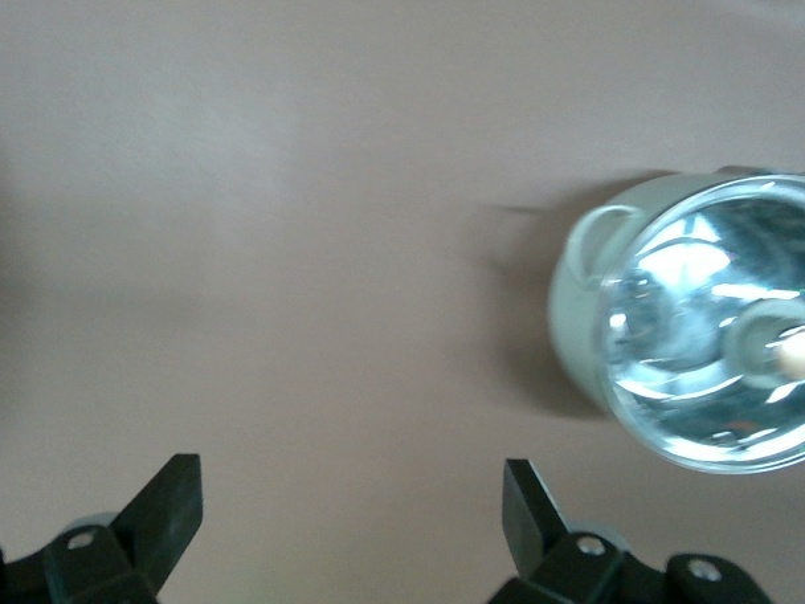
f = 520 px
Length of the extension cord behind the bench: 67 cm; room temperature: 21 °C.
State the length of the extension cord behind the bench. 67 cm
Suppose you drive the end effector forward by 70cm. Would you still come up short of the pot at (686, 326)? no
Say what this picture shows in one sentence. A pale green pot with a clear lid sits on a plain, light surface, with two black gripper fingers at the bottom of the view.
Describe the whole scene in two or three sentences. The camera looks at a smooth, greyish-beige surface that is mostly empty. A pale green pot with a shiny transparent lid is partly cut off by the right edge and casts a shadow to its left. Two black gripper fingers with metal screws reach in from the bottom.
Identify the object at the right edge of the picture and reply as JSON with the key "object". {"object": "pot with a clear lid"}
